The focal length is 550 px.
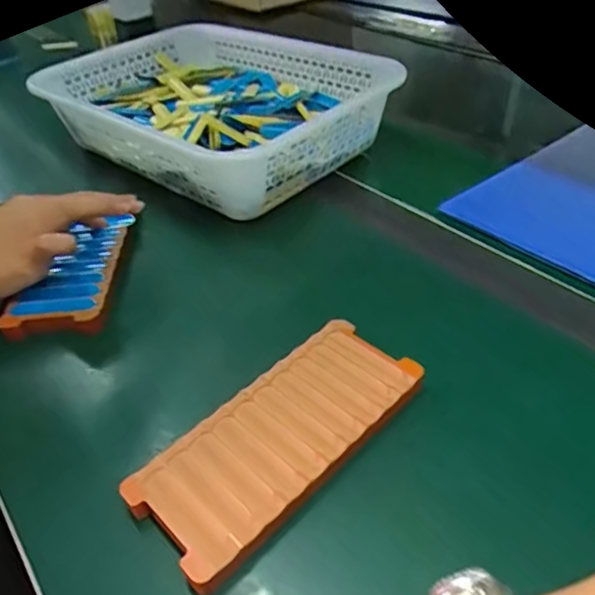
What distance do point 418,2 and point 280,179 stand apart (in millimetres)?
1281

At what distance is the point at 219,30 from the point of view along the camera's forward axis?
30.33 inches

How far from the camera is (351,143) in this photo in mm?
568

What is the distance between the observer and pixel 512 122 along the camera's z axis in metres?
1.51

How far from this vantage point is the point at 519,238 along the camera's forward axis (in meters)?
0.50

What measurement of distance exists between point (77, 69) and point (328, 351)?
21.69 inches

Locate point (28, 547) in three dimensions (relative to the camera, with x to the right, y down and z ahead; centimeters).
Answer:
(-26.2, 24.3, 53.6)

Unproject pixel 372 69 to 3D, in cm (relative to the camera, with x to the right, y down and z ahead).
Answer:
(8.2, -24.8, 59.9)

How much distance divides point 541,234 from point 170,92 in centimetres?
47.0

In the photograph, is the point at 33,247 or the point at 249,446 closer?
the point at 249,446

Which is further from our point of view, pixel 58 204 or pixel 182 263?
pixel 182 263

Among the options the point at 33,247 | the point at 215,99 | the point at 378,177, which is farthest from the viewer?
the point at 378,177

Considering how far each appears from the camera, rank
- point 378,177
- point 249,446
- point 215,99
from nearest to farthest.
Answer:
point 249,446 → point 215,99 → point 378,177

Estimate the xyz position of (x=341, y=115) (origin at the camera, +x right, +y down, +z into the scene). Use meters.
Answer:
(0.041, -0.171, 0.517)

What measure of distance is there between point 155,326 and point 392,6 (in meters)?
1.30

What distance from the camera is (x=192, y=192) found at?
52.9cm

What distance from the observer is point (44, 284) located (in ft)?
1.41

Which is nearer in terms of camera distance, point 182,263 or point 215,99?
point 182,263

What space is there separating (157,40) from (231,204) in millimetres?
369

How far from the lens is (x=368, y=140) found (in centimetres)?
59.7

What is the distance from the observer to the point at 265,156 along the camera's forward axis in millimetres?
465

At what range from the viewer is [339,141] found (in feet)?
1.78
